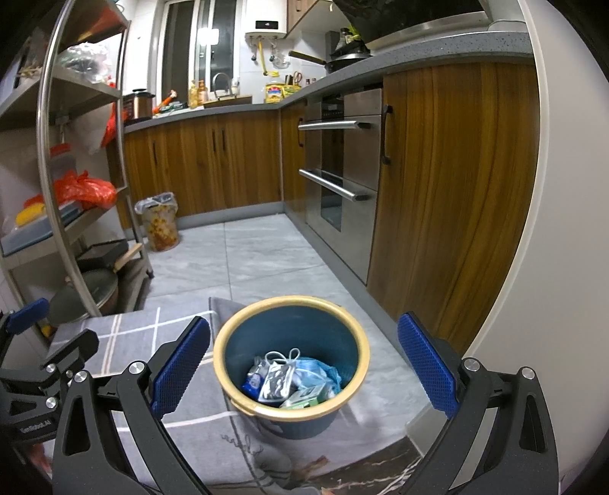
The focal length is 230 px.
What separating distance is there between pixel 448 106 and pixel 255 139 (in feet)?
4.24

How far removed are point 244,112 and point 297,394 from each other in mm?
1490

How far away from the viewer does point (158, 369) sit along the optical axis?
6.3 centimetres

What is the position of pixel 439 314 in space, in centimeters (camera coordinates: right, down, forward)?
(29.0, 13.7, 43.5)

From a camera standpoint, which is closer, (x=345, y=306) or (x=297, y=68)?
(x=345, y=306)

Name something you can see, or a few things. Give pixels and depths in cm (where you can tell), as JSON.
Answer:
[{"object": "wooden cupboards", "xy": [449, 190], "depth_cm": 36.5}, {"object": "trash", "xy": [289, 381], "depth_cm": 39.8}, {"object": "metal rack", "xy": [45, 152]}, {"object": "bin", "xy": [291, 301], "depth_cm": 46.0}, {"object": "flowered basket", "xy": [160, 221], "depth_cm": 112.3}]

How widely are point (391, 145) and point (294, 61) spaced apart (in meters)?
1.79

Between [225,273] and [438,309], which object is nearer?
[438,309]

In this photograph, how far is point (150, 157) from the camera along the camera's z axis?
45.76 inches

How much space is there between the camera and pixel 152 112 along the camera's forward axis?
3.930 ft

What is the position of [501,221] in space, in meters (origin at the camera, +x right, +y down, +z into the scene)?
(0.309, -0.047, 0.270)

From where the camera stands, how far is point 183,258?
44.74 inches

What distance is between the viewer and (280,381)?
399 mm

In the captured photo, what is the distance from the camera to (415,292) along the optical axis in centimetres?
51.0

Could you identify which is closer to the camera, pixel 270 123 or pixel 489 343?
pixel 489 343

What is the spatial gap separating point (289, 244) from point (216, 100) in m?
1.01

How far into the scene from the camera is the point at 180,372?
0.07m

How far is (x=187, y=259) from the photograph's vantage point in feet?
3.70
